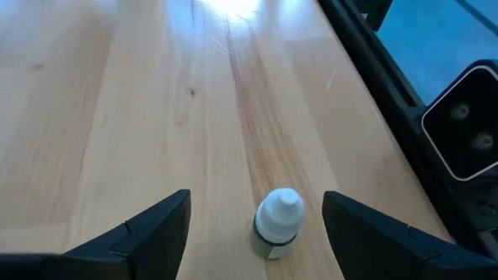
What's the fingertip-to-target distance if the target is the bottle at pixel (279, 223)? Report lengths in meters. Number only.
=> 0.015
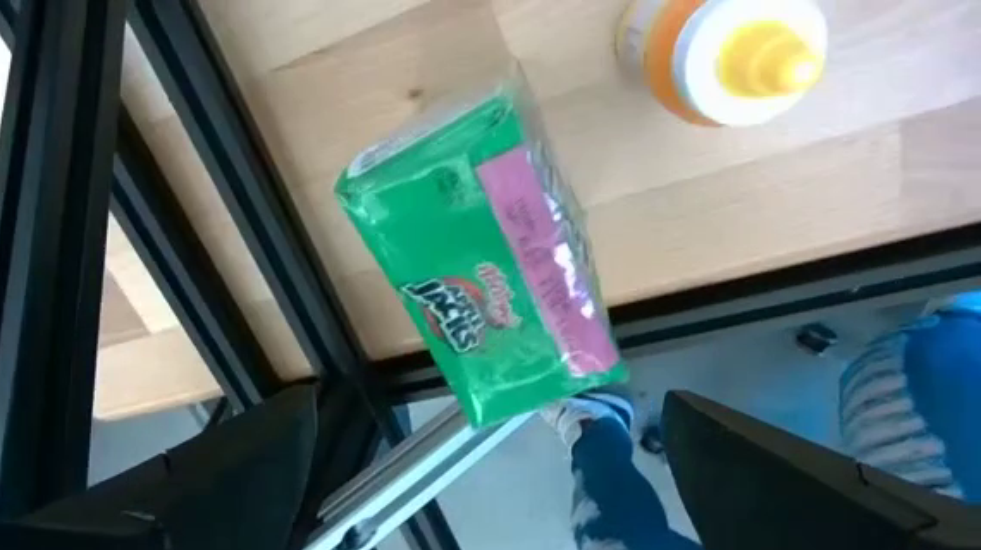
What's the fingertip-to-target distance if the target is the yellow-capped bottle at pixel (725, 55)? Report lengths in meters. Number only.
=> 0.088
